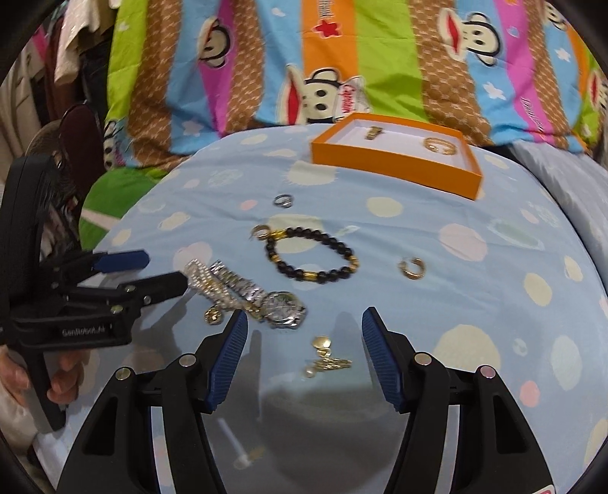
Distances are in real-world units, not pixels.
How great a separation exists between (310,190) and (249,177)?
91mm

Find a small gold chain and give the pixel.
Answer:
(327,361)

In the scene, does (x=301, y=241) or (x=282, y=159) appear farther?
(x=282, y=159)

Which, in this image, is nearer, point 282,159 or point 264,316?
point 264,316

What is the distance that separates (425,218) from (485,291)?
0.09m

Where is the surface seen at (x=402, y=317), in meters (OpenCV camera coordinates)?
(0.060, 0.038, 0.134)

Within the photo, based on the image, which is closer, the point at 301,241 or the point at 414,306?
the point at 414,306

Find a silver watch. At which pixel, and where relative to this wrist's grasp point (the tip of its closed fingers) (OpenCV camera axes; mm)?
[266, 300], offset (-27, -7, 22)

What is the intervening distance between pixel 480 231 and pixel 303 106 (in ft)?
1.49

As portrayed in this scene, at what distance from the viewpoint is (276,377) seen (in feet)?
0.39

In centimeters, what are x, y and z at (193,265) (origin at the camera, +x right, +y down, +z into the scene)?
(-9.3, 0.8, 18.1)

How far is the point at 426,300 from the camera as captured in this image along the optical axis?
13.9cm

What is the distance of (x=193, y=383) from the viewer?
2.54 inches

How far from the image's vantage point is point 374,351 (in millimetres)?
96

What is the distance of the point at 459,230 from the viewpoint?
17.9 centimetres

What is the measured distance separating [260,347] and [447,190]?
9.48 inches

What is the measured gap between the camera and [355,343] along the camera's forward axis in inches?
5.02

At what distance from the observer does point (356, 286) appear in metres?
0.15

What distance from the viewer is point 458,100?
359 millimetres
